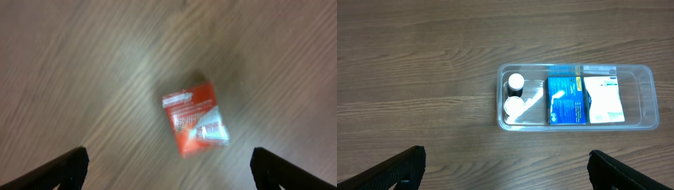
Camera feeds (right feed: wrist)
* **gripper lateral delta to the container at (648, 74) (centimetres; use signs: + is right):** 29.4
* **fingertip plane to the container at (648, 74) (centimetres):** 26.2
